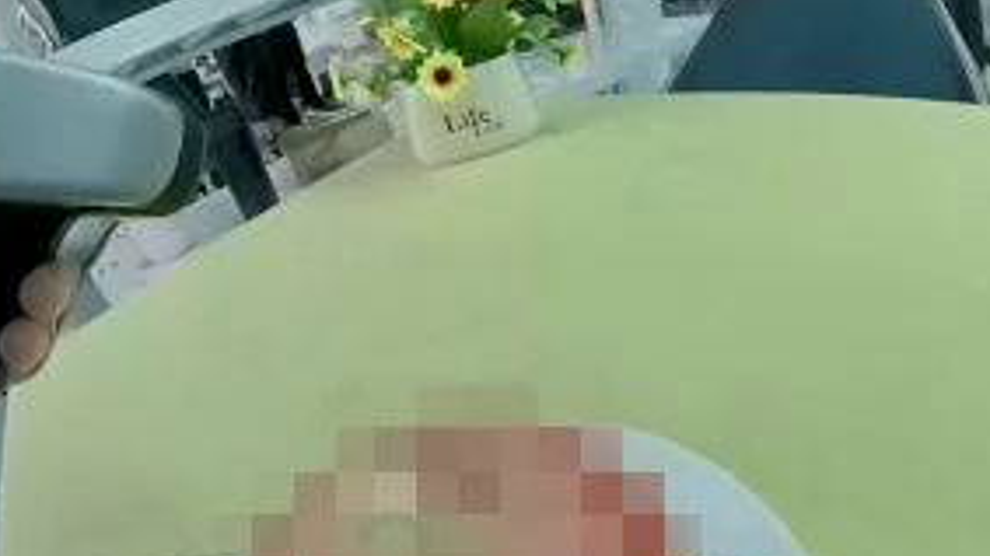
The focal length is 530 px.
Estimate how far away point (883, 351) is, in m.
0.156
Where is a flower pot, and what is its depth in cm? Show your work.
Location: (491, 117)
Opposite edges: (406, 134), (529, 94)
Size in pixels = √((529 − 406)² + (134 − 94)²) = 129 px
Real size ≈ 11.4 cm
Distance = focal length × real size / size in pixels = 530 × 11.4 / 129 = 46.8 cm
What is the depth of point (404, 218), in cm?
38.5
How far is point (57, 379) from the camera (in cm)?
36.2
